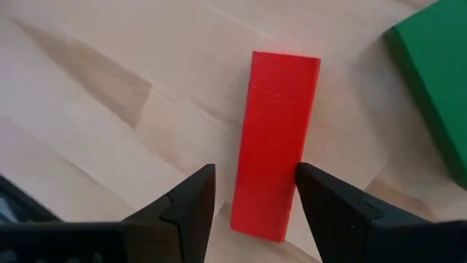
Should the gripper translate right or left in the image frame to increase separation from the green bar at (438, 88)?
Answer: left
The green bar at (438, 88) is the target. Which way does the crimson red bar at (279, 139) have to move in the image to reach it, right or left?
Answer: right
